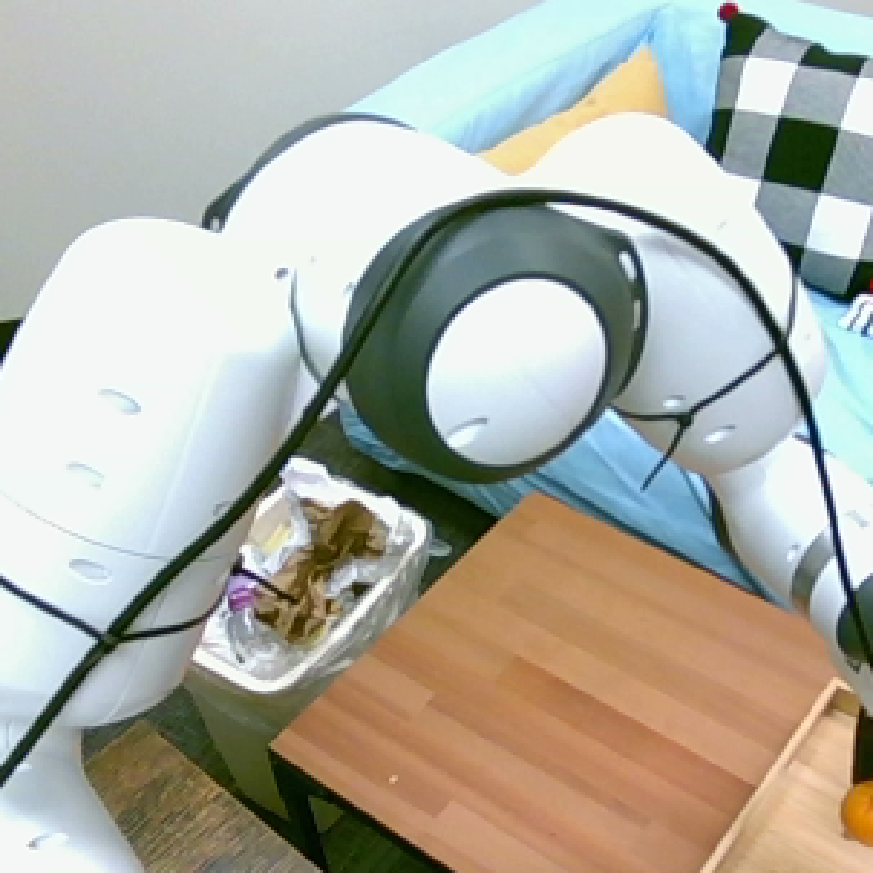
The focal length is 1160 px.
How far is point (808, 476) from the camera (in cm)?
77.7
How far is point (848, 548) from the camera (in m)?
0.727
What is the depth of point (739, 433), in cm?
55.0
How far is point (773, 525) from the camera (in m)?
0.771
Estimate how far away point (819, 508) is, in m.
0.755
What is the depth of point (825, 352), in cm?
55.7
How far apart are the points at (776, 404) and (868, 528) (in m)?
0.218
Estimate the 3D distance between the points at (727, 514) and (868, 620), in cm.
12.6
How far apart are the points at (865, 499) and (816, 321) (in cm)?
23.2
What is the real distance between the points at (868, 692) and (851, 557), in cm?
23.1
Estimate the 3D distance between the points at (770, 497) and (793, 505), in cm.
1.8
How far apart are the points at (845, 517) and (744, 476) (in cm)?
19.0
